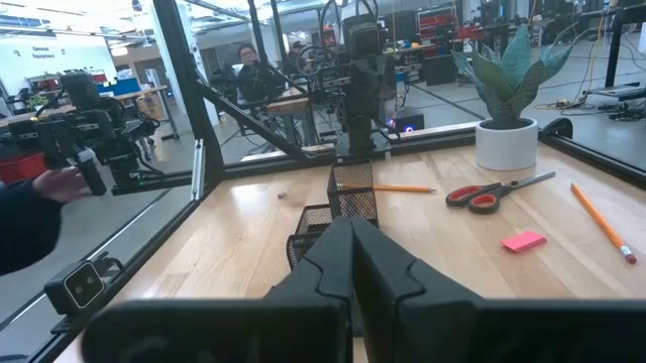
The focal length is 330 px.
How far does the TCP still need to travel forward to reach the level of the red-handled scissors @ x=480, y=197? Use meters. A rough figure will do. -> 0.35 meters
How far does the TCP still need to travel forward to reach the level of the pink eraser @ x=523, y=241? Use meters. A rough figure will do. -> 0.23 meters
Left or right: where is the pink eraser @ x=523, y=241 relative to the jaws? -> right
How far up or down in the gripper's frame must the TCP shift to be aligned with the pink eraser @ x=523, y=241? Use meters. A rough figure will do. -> 0.14 meters down
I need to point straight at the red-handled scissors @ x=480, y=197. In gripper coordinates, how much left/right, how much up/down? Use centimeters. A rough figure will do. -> 22 centimeters right, then 13 centimeters down
